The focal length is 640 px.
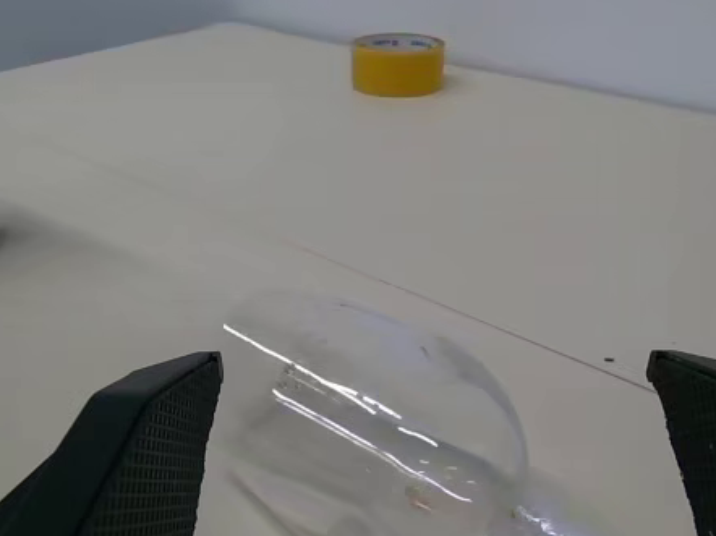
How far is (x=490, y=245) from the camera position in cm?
37.2

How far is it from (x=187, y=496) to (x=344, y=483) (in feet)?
0.478

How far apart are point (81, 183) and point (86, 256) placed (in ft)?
0.337

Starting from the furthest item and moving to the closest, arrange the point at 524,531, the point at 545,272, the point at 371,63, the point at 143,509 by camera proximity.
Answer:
the point at 371,63, the point at 545,272, the point at 524,531, the point at 143,509

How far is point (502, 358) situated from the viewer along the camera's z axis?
0.932 feet

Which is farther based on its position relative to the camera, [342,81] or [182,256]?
[342,81]

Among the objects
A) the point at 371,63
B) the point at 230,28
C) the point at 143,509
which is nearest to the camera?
the point at 143,509

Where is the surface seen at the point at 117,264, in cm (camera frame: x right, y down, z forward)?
(-13.1, -0.1, 35.3)

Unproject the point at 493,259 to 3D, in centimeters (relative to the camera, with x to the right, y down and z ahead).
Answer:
(7.6, -0.4, 35.9)

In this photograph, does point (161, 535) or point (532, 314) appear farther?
point (532, 314)

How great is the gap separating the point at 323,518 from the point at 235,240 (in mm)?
201

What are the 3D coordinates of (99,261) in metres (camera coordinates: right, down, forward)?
(-0.142, -0.003, 0.356)

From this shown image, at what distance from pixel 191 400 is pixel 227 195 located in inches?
13.80

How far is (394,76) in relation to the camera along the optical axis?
0.582 meters

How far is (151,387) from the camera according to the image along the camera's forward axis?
0.077 metres

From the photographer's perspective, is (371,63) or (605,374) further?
(371,63)

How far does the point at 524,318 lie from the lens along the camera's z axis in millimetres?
312

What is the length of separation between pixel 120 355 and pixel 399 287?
0.139 m

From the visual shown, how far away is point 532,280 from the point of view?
34.2cm

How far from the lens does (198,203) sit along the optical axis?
0.418 m

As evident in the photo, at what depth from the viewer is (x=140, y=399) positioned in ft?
0.243

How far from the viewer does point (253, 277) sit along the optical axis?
0.340 m

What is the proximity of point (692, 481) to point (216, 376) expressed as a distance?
0.238 ft
